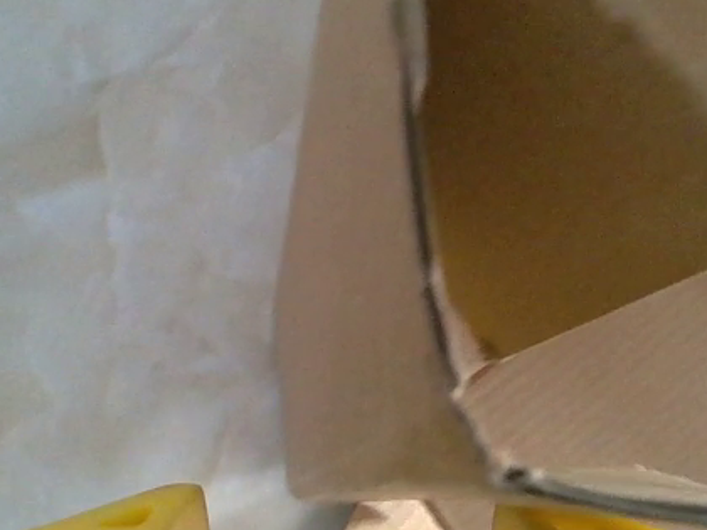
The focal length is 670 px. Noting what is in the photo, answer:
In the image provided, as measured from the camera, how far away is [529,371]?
0.204 meters

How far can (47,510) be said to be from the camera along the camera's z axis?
0.168 meters

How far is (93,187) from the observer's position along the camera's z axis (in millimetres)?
193

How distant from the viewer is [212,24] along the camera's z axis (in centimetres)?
21.5

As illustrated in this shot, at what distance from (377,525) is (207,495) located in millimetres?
48

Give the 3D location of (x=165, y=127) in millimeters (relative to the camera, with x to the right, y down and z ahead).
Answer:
(-57, -42, 203)

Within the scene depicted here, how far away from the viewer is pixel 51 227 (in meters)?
0.188

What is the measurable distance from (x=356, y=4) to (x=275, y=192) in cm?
14.4

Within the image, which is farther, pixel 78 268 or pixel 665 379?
pixel 665 379

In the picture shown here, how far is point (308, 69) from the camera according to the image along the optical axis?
217 millimetres

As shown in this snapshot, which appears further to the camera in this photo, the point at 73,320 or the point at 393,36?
the point at 73,320

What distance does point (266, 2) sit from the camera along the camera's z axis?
22.2 centimetres

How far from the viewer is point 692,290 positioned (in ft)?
0.734

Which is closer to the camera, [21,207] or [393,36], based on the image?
[393,36]

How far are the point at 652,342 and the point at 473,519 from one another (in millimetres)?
84

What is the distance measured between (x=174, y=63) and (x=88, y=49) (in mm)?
26

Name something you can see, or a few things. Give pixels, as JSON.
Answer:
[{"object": "paper box", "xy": [374, 377]}]

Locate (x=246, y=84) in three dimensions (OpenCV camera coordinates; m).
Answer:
(-0.034, -0.057, 0.212)
